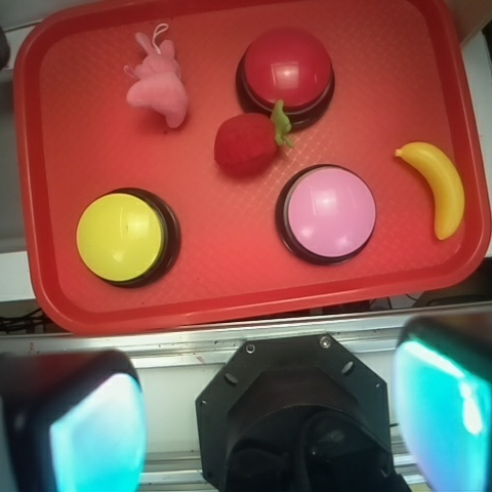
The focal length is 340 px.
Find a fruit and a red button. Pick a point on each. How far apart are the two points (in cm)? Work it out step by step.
Fruit: at (244, 144), depth ~ 26.9 cm
Red button: at (287, 69), depth ~ 26.9 cm
Difference across the image ~ 7.1 cm
Depth difference = 26.9 - 26.9 = 0.0 cm
Distance = sqrt(difference across the image**2 + depth difference**2) = sqrt(7.1**2 + 0.0**2) = 7.1 cm
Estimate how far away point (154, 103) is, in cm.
26.5
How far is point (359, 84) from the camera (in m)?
0.314
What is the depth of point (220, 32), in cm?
31.4
